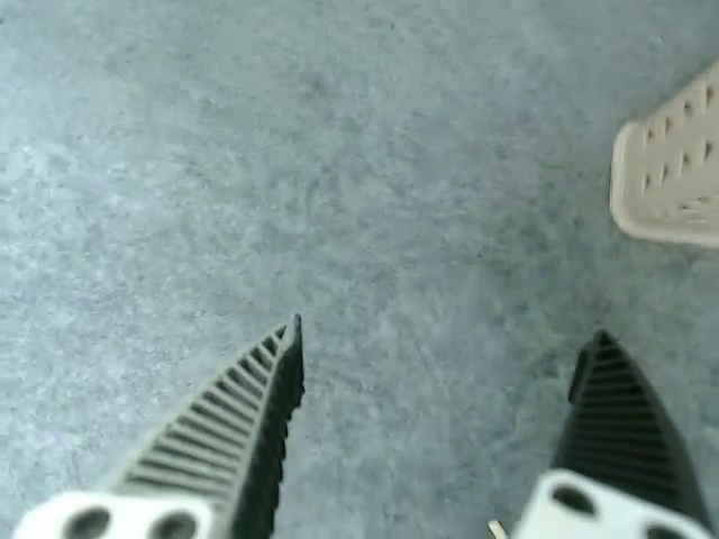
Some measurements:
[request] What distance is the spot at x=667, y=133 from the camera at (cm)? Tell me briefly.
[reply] Approximately 25.7 cm.
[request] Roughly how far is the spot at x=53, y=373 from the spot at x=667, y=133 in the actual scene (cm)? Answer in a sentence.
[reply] I get 35.0 cm.
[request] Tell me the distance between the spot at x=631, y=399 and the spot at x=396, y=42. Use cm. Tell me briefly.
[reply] About 26.0 cm, straight-line.
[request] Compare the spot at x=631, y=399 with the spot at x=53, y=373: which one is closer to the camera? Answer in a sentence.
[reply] The spot at x=631, y=399 is nearer the lens.
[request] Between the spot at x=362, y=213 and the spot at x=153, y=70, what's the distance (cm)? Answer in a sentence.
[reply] It's about 15.2 cm.
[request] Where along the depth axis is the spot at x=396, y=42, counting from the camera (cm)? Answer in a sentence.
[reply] I'd say 29.9 cm.
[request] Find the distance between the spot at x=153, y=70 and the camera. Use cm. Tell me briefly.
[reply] Estimated at 30.2 cm.
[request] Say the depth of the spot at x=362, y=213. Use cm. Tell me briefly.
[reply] Approximately 28.9 cm.
